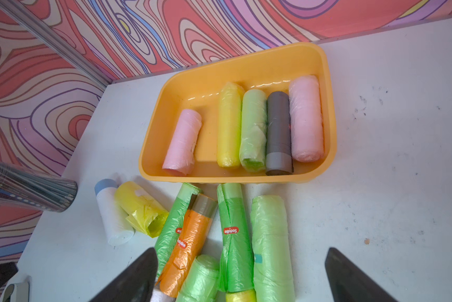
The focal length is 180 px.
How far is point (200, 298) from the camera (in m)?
0.249
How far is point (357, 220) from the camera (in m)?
0.257
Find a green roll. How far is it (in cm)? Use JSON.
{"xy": [274, 288], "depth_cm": 22.3}
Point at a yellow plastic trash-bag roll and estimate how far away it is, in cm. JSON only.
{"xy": [147, 212], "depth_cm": 33.1}
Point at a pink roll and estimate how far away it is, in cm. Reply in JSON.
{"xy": [180, 160], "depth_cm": 36.1}
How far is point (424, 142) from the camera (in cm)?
26.6
